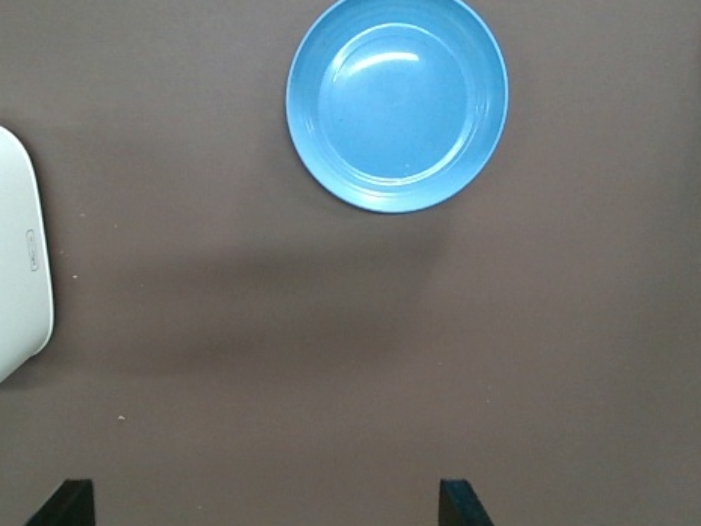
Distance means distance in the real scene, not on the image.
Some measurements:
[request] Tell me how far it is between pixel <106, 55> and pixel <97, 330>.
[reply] 26.6 centimetres.
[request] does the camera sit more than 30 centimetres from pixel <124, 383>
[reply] Yes.
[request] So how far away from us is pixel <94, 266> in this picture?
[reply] 55.7 centimetres.
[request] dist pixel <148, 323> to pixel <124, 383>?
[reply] 7.3 centimetres.
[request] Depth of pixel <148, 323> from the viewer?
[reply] 57.7 centimetres.
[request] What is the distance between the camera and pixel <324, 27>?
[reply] 51.2 centimetres.
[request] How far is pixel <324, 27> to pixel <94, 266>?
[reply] 31.3 centimetres.
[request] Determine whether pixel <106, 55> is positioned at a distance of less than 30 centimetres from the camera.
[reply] No.
